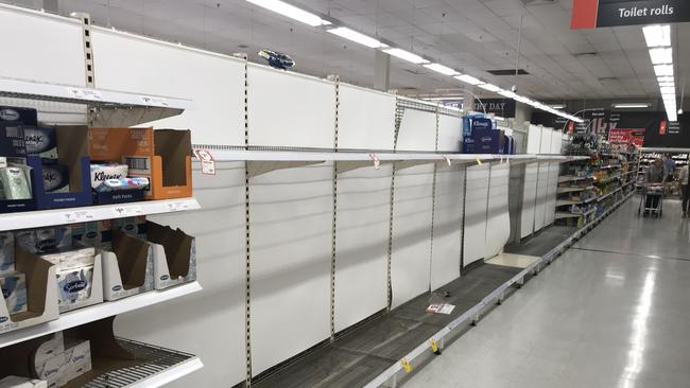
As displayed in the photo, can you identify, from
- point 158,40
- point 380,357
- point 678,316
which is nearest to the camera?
point 158,40

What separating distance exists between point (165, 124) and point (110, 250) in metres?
0.62

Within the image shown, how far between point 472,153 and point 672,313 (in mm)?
3034

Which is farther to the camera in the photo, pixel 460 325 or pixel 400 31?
pixel 400 31

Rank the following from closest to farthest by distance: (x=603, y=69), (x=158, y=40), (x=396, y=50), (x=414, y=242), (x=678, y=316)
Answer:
(x=158, y=40) → (x=414, y=242) → (x=678, y=316) → (x=396, y=50) → (x=603, y=69)

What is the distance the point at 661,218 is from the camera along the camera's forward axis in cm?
1328

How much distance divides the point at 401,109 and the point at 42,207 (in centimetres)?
313

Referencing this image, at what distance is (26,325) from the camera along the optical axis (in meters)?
1.21

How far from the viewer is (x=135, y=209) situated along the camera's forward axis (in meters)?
1.43

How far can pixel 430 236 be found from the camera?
4594 millimetres

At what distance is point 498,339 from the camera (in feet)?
14.0

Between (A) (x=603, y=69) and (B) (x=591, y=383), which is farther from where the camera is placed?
(A) (x=603, y=69)

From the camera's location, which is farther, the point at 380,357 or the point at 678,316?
the point at 678,316

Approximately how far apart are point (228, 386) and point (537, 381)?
2.41 metres

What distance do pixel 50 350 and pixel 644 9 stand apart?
16.8 feet

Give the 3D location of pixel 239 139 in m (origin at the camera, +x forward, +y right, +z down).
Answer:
(2.41, -0.56, -0.29)

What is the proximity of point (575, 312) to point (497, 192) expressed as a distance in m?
1.91

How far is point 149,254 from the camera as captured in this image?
5.13ft

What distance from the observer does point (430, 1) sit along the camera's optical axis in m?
7.80

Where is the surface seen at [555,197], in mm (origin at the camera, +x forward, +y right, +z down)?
(9945, 4616, 81)

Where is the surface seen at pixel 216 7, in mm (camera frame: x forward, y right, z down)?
(8680, -2466, -3562)

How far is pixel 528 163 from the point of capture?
755 centimetres

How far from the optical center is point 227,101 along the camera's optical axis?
232 centimetres
